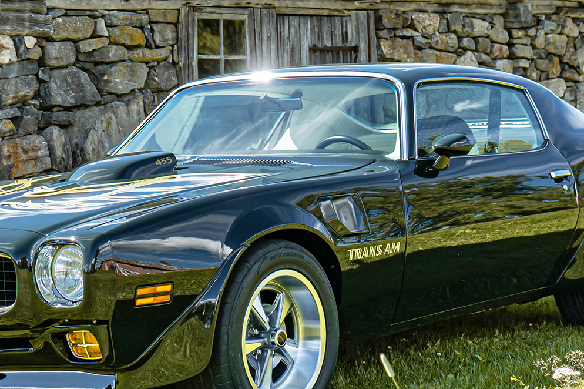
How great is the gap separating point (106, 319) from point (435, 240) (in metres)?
1.55

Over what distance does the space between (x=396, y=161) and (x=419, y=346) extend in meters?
1.04

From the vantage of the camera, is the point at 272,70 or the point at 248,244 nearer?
the point at 248,244

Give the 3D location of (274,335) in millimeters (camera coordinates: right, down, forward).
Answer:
(-64, 513, 3593)

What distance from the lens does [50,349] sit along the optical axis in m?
3.25

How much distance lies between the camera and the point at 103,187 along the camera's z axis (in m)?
3.85

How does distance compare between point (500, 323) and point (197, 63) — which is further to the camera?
point (197, 63)

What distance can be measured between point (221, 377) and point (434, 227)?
48.3 inches

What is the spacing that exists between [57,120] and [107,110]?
0.49m

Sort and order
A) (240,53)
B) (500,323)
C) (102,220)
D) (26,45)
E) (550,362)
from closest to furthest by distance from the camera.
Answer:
(102,220) → (550,362) → (500,323) → (26,45) → (240,53)

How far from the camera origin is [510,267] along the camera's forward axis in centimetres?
452

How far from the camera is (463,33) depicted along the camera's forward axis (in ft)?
37.6

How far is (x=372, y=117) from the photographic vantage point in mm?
4393

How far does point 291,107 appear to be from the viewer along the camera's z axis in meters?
4.56

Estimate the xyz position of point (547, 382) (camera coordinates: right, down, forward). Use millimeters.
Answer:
(1011, 746, 3980)

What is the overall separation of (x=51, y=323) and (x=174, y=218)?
0.53 meters

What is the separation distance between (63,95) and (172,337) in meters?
5.42

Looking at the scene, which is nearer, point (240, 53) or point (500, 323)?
point (500, 323)

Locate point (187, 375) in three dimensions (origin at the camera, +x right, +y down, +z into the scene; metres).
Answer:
(-0.35, 0.61, 3.30)

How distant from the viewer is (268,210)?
3.52m

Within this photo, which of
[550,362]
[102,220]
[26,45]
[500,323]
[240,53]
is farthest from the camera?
[240,53]

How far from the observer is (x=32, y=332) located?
324cm

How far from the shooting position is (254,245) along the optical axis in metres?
3.50
